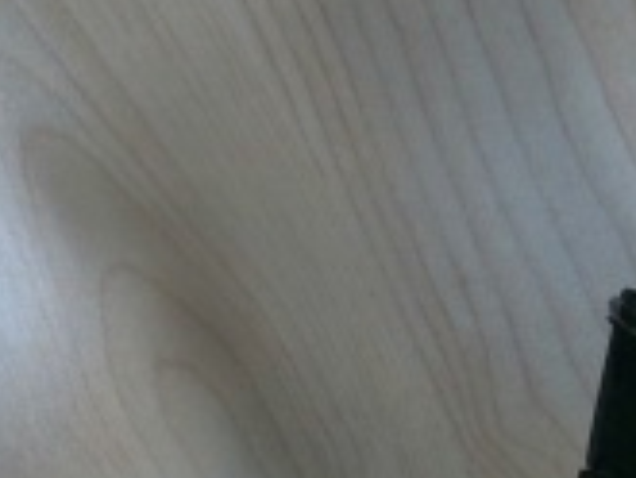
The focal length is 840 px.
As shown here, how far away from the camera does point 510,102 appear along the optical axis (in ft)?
0.56

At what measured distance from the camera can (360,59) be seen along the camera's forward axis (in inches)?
6.40

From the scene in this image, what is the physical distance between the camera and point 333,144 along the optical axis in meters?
0.16

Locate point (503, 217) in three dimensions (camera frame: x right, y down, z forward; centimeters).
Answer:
(3.5, -0.4, 17.3)

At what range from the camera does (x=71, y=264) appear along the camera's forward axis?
0.16 metres

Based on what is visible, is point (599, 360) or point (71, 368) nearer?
point (71, 368)

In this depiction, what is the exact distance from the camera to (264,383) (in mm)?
168

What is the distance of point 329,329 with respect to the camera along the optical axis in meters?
0.17

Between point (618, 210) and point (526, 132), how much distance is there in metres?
0.03

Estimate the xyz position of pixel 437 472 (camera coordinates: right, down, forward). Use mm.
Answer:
(24, 49, 179)

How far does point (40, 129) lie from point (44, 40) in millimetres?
16

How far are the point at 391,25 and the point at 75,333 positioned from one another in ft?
0.27

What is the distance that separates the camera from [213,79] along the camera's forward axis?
157 mm

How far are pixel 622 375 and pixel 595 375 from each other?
8.8cm

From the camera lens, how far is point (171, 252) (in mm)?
160

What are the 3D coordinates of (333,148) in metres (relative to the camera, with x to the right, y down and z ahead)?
(0.002, -0.017, 0.164)

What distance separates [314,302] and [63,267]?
0.162 feet

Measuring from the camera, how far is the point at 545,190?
0.17 metres

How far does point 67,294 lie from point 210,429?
0.04 metres

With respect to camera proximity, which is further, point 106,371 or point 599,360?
point 599,360
